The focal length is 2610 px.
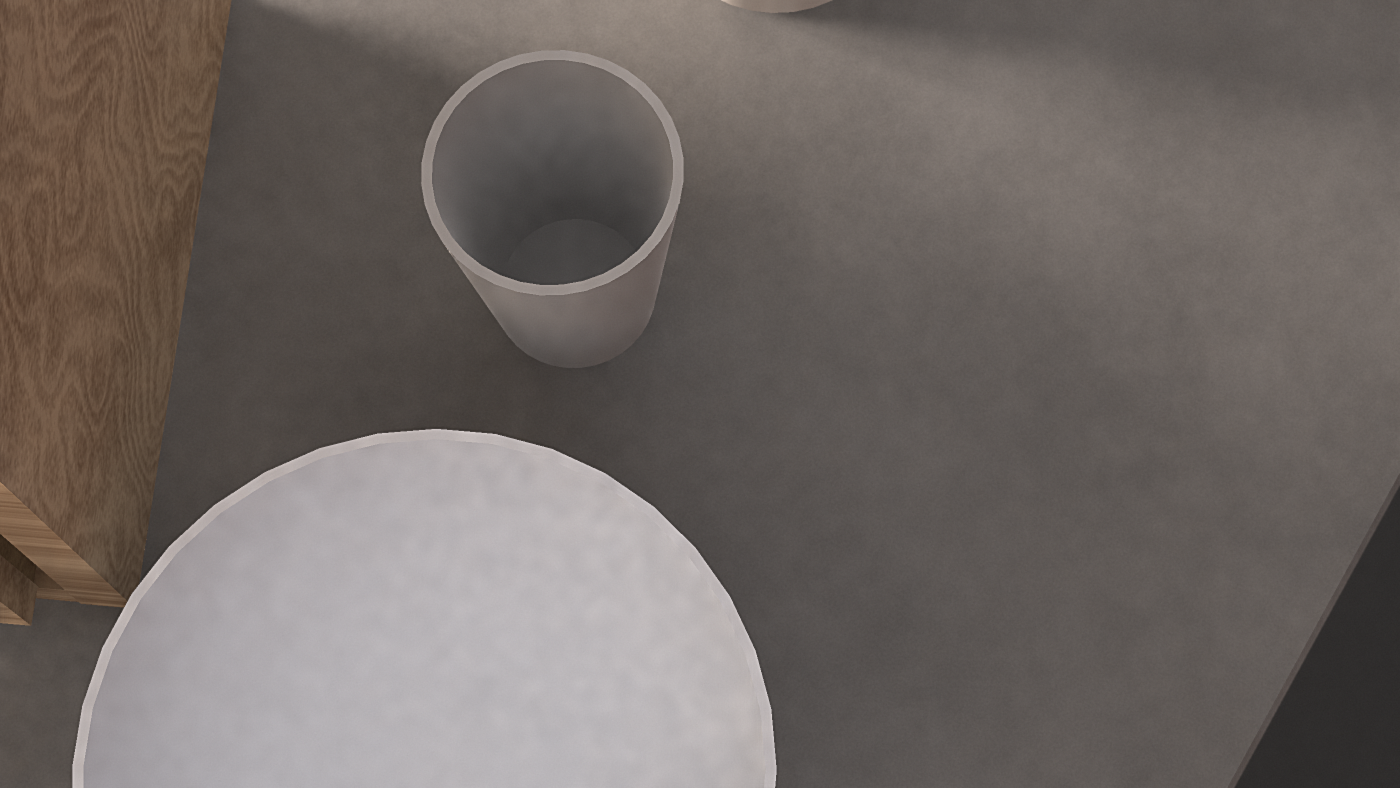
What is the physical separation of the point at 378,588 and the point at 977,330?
0.202 m

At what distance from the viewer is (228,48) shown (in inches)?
33.33

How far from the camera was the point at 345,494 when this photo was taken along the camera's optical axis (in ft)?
2.471

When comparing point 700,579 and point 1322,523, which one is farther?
point 1322,523

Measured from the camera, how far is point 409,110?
2.754 feet

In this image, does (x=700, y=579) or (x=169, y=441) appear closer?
(x=700, y=579)

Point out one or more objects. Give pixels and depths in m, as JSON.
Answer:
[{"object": "cup", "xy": [557, 200], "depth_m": 0.811}]

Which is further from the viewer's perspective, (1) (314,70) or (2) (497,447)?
(1) (314,70)

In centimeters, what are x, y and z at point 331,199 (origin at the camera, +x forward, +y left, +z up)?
(83.1, 11.7, 6.2)

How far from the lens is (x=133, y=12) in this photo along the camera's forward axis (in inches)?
28.92

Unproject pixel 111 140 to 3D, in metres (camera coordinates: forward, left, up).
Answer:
(0.723, 0.163, 0.070)

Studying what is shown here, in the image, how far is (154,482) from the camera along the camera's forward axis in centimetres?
80.4

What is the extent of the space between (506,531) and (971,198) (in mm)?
186

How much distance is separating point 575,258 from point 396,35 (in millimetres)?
99

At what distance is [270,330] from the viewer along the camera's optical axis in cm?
81.9

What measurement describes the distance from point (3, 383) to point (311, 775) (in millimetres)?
182

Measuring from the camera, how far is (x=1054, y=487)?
80.0cm

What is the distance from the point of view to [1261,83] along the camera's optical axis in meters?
0.838
